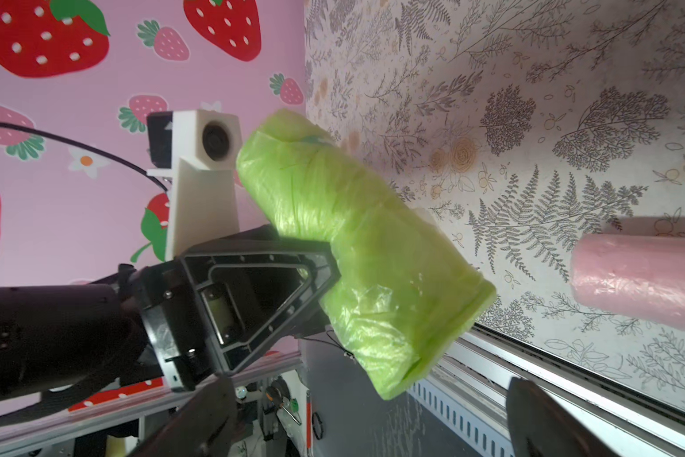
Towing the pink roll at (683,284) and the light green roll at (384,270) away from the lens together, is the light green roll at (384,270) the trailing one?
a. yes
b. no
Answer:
a. yes
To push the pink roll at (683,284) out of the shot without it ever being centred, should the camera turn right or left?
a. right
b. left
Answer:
b. left
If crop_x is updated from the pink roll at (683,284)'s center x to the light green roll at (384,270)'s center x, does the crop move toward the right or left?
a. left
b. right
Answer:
a. left
